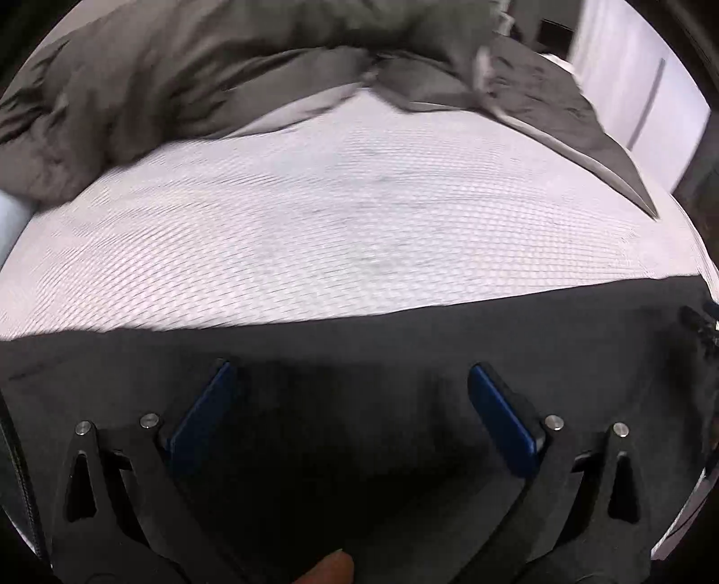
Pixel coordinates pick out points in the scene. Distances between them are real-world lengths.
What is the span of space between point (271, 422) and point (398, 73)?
22.73 inches

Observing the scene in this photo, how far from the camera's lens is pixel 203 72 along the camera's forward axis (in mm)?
282

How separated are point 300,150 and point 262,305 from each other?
254 mm

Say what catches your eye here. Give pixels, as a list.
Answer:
- bed (337, 225)

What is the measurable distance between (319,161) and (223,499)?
14.15 inches

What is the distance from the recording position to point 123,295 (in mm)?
192

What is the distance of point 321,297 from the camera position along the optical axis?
0.688 ft

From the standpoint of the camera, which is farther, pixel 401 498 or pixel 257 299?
pixel 257 299

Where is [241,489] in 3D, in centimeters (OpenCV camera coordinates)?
(-4.9, 9.2, 9.3)

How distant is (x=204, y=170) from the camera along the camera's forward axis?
1.041ft

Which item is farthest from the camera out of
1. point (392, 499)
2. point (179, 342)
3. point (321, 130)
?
point (321, 130)

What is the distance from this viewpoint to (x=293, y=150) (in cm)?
35.0

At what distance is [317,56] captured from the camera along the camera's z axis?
38.3cm

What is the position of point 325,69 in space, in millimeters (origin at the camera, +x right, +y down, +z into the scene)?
(-47, -408, 402)

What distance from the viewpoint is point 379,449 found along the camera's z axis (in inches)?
4.47

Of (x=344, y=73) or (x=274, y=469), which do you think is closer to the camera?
(x=274, y=469)

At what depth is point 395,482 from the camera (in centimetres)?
10.1

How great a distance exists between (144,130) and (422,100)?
1.602 ft
